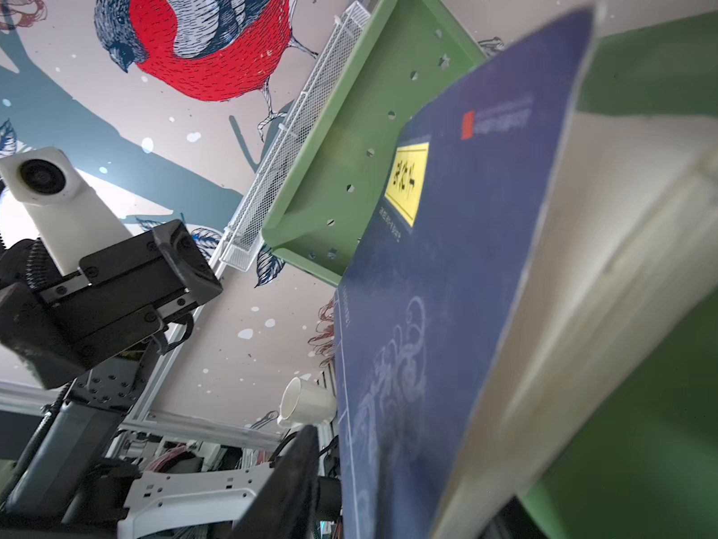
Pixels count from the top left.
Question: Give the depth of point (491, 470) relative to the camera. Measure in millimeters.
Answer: Estimated at 84 mm.

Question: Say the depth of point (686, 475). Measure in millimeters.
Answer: About 66 mm from the camera.

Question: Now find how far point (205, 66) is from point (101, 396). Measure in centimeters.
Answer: Estimated: 48.7 cm.

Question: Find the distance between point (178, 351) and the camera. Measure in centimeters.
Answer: Close to 73.3 cm.

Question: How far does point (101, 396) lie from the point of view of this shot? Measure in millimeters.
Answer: Close to 329 mm.

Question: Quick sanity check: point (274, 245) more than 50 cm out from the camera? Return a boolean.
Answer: False

